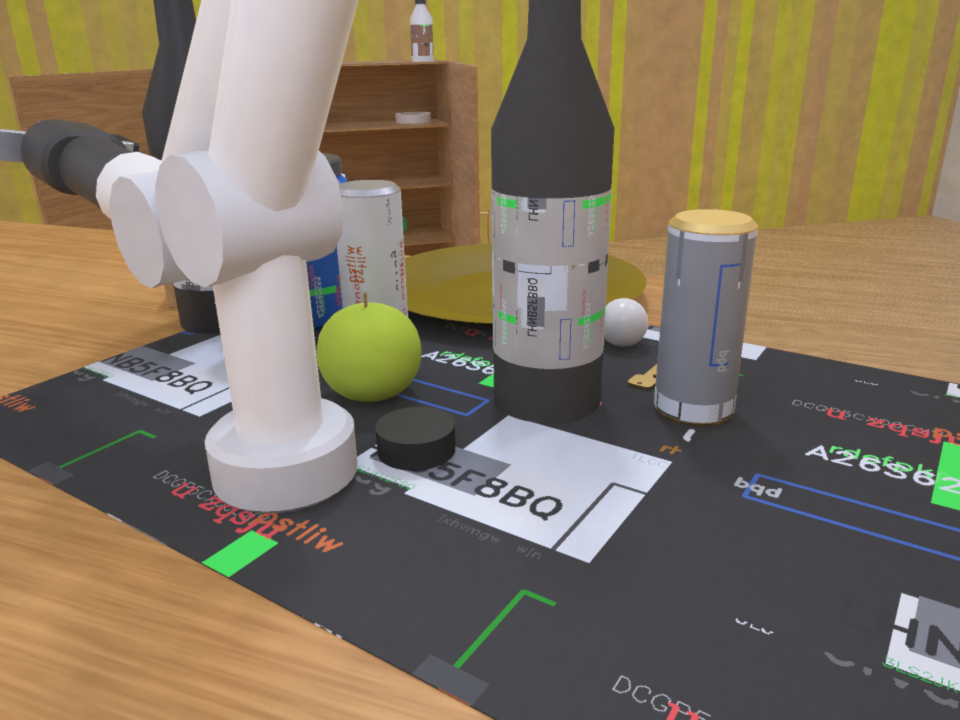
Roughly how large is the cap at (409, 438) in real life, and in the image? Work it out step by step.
Physical size ≈ 4.7 cm
Edge pixels: (376, 440), (454, 437)
Apparent size = sqrt((454 - 376)^2 + (440 - 437)^2) = 78 px
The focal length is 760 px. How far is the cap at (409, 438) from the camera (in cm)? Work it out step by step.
Depth = focal length * physical size / apparent size = 760 * 4.7 / 78 = 45.8 cm
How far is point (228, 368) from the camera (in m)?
0.408
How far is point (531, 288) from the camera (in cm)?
47.4
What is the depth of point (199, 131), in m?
0.370
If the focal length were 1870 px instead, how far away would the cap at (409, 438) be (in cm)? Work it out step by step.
Depth = focal length * physical size / apparent size = 1870 * 4.7 / 78 = 112.7 cm
